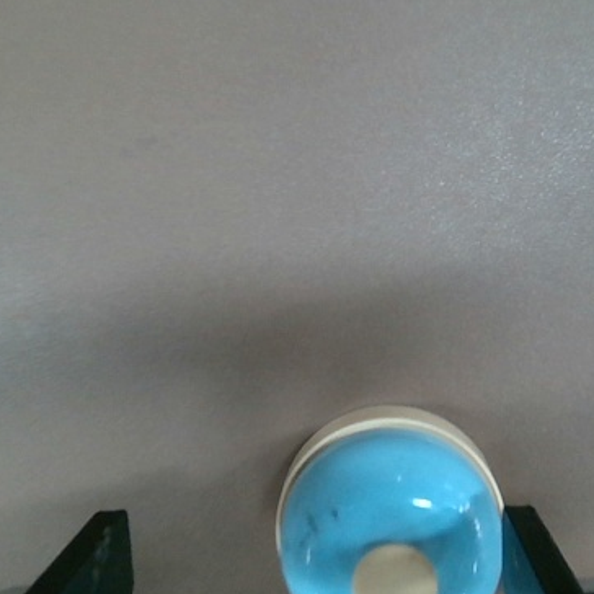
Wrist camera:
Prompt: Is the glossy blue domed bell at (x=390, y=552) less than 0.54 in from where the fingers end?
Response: No

